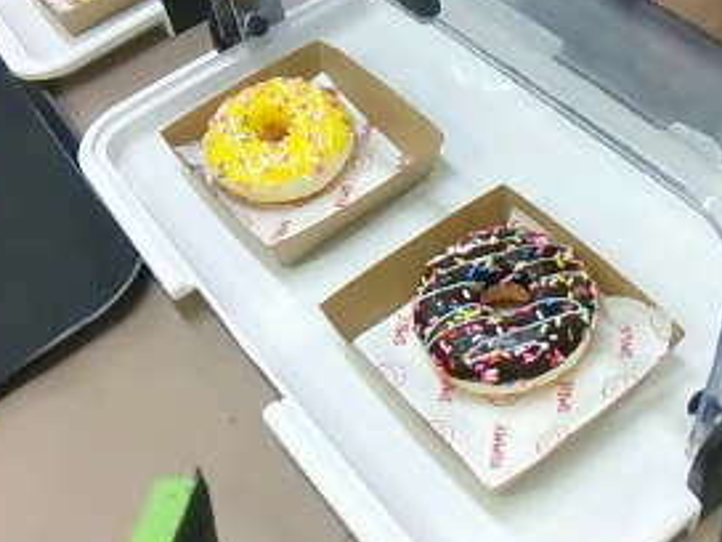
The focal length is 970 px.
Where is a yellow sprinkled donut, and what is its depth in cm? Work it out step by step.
Pixel: (280, 136)
Edges: (205, 140), (354, 140)
Apparent size = 354 − 205 = 149 px
Actual size ≈ 9.1 cm
Depth = focal length × actual size / apparent size = 970 × 9.1 / 149 = 59.2 cm
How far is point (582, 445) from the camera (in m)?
0.431
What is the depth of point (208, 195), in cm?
58.1
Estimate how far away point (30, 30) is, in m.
0.740
